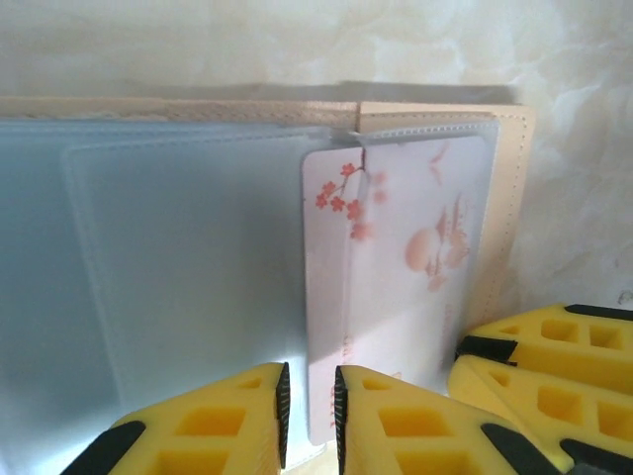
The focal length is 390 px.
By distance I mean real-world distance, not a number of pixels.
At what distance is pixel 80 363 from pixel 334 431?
2.79 inches

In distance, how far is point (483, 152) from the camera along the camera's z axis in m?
0.11

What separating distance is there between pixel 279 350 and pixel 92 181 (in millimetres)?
58

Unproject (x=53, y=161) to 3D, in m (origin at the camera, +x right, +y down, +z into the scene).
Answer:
(-0.050, -0.015, 0.075)

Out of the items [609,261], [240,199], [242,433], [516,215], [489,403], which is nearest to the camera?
[242,433]

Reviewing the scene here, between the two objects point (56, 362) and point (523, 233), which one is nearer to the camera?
point (56, 362)

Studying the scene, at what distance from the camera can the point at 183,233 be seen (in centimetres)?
8.5

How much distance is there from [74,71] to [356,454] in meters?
0.09

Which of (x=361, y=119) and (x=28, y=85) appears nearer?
(x=28, y=85)

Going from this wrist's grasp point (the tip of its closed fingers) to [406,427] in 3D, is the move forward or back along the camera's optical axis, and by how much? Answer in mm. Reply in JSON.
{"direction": "back", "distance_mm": 23}

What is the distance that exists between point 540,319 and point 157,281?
0.398ft

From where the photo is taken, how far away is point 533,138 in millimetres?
125

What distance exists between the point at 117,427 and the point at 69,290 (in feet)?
0.12

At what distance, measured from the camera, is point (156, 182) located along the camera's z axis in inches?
3.19

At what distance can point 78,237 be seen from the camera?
8.0cm

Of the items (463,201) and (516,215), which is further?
(516,215)

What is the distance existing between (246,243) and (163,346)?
0.03m

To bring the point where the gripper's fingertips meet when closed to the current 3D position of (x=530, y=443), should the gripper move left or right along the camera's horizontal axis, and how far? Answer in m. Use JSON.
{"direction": "right", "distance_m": 0.032}

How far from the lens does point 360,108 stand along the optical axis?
0.320 feet

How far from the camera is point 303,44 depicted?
0.09m

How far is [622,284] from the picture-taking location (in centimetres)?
17.2

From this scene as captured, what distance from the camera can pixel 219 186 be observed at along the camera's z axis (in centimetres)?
8.5

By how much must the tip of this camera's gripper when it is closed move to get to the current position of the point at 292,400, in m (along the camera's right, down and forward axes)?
(-0.006, 0.010, 0.014)

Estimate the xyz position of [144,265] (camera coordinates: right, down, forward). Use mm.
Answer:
(-36, 5, 85)

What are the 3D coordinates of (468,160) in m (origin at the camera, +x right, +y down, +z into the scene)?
(0.043, -0.022, 0.106)

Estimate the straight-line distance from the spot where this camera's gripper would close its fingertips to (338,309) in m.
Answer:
0.02

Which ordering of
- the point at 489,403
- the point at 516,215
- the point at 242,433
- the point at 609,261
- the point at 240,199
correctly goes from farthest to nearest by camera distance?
the point at 609,261
the point at 516,215
the point at 489,403
the point at 240,199
the point at 242,433
